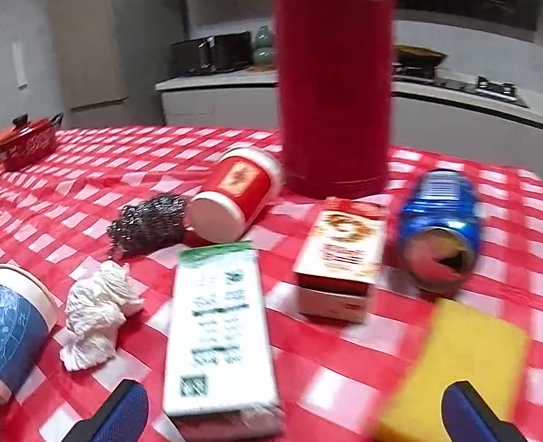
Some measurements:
The range from the camera to the spot at pixel <279, 87> is 0.363 m.
In camera coordinates, the spot at pixel <417, 66> has a depth of 1.557 m.
The distance of the spot at pixel <36, 336> from the spot at pixel <28, 436> is about 0.072 m.
The Euclidean distance from the spot at pixel <208, 197> to the spot at pixel <279, 87> measures 0.158 m.
The photo places the spot at pixel <208, 197> at a depth of 0.286 m.
